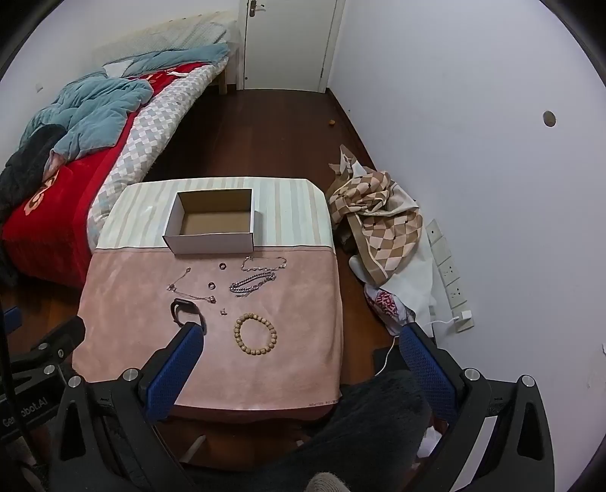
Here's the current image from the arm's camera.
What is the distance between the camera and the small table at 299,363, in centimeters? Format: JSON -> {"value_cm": 37.6}
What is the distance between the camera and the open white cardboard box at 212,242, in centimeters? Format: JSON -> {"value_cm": 42.4}
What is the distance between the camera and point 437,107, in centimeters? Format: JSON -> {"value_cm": 66.7}
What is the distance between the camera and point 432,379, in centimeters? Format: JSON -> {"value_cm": 7.3}
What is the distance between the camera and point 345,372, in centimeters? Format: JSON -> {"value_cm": 76.8}
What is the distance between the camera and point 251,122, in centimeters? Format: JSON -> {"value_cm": 153.2}
